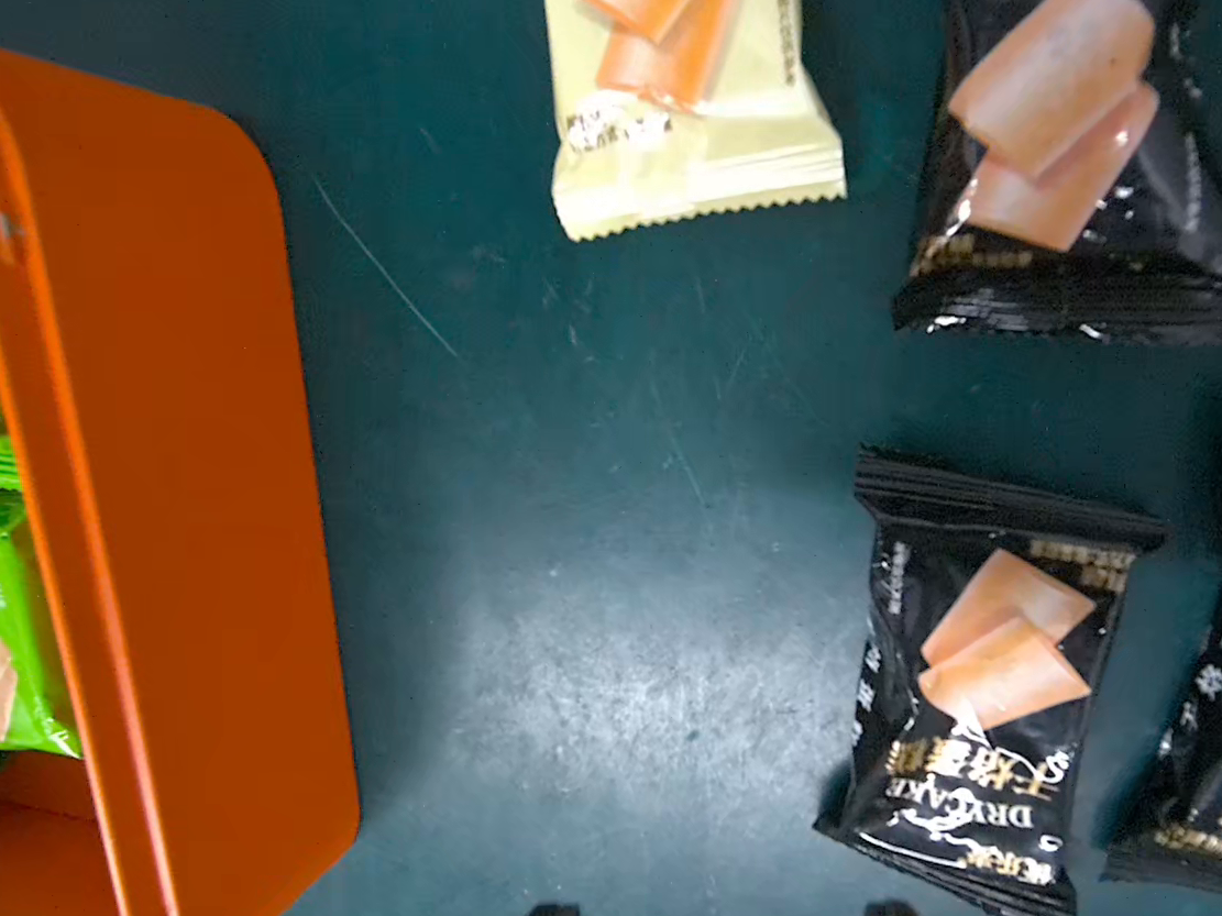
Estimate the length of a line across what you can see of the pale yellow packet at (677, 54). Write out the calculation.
Physical size ≈ 4.4 cm
Edges: (552, 65), (799, 44)
Size in pixels = √((799 − 552)² + (65 − 44)²) = 248 px
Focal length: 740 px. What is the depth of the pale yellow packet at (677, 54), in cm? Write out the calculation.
Depth = focal length × physical size ÷ size in pixels = 740 × 4.4 ÷ 248 = 13.1 cm
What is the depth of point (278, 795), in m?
0.17
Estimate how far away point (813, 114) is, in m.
0.13
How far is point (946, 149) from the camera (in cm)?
11.6
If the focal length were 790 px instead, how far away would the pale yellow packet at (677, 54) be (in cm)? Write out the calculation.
Depth = focal length × physical size ÷ size in pixels = 790 × 4.4 ÷ 248 = 14.0 cm
